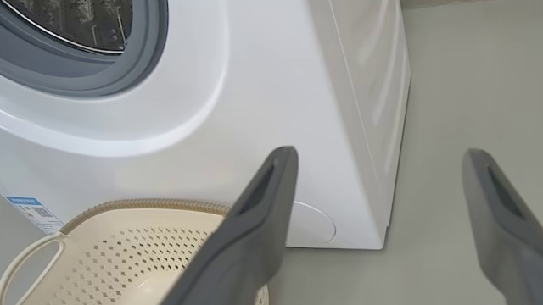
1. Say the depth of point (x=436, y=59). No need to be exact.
82 cm
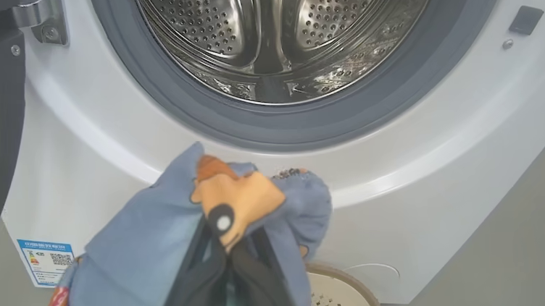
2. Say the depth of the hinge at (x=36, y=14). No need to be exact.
23 cm
